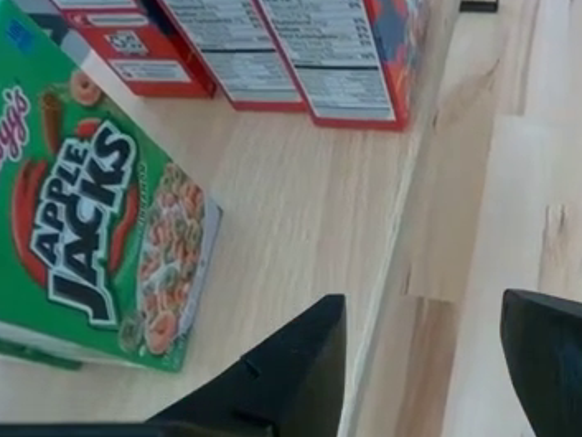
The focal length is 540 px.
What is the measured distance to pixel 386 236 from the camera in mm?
215

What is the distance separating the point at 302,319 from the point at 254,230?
5.79 inches

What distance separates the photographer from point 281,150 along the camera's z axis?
251 mm

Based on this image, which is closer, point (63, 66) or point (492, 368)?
point (63, 66)

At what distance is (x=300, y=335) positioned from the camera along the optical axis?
8.4 centimetres

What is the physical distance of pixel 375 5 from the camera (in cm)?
17.4

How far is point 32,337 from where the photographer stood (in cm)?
17.8

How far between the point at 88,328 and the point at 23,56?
85mm

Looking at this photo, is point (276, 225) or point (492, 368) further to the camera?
point (492, 368)

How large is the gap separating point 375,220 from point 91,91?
0.370 ft

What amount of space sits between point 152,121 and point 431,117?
0.139 metres

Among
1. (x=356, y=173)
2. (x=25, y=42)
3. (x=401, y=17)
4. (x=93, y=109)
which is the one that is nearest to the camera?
(x=25, y=42)

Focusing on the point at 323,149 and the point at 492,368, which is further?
the point at 492,368

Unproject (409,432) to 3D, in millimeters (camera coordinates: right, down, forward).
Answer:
(72, 130, 315)

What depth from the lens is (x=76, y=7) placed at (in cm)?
24.0

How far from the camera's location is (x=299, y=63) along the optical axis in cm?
21.2

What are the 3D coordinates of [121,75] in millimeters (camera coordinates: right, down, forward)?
(-83, -71, 281)

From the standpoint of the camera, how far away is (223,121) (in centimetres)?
26.9

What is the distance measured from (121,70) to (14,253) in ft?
0.475

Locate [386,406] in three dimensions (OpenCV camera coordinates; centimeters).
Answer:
(6.0, 11.8, 32.7)

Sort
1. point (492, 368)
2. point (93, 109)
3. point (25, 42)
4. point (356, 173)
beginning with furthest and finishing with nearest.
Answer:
point (492, 368)
point (356, 173)
point (93, 109)
point (25, 42)

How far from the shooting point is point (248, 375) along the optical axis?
2.79 inches

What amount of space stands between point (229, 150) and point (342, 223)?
7.0 centimetres
